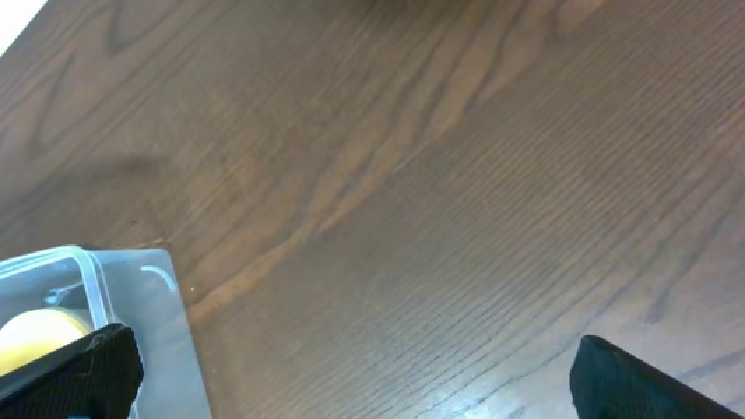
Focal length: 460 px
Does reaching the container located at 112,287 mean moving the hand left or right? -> Left
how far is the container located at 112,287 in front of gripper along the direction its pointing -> 7.2 inches
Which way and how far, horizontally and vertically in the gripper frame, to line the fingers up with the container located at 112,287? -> 6.4 inches left, 4.3 inches down
